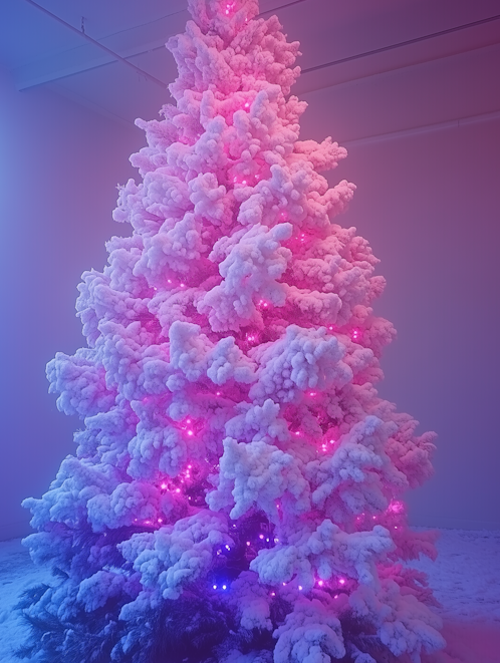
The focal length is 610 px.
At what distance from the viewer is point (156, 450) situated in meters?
2.62

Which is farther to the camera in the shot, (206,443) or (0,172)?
(0,172)

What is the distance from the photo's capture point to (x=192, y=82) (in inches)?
120

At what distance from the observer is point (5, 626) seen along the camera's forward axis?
3.13 m

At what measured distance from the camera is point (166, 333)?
2849mm

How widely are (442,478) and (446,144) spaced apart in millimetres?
3060

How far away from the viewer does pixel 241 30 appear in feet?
9.99

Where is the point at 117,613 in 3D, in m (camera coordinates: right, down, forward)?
(-0.61, 1.29, 2.82)

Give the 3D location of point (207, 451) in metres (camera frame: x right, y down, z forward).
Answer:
(-0.19, 0.54, 2.74)

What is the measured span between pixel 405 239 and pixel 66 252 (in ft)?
10.3

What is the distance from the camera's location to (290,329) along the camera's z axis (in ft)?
8.21

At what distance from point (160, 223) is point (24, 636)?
212cm

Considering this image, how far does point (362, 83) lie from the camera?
5.01 metres

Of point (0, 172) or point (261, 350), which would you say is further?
point (0, 172)

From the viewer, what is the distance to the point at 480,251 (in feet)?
18.3

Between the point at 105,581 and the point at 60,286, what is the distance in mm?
3168

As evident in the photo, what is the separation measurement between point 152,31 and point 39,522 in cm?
338

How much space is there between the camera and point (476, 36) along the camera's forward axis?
4362 mm

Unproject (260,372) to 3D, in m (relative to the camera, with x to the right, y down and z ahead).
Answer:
(0.04, 0.17, 2.57)

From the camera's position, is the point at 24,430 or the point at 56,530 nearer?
the point at 56,530

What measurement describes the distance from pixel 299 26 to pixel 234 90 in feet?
5.42
